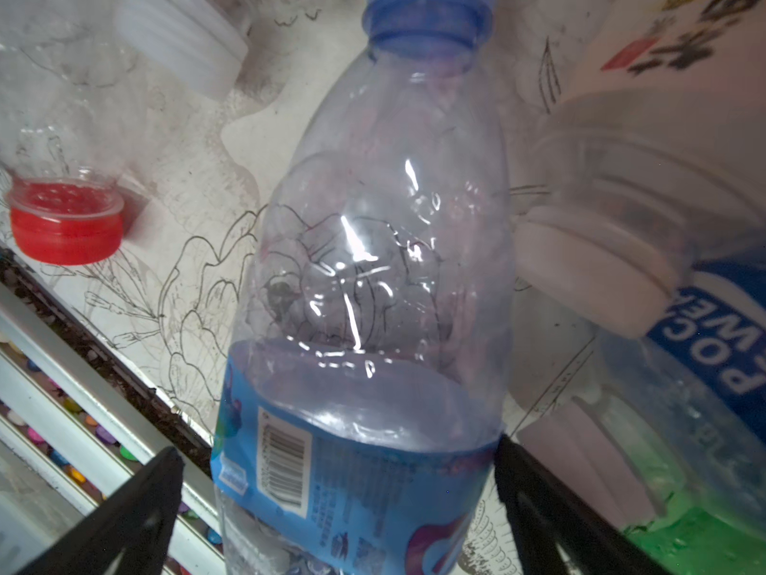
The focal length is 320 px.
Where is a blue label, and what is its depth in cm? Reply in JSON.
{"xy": [373, 508], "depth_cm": 9.2}
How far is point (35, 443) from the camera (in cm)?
16.9
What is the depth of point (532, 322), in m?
0.125
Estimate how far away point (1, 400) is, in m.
0.168
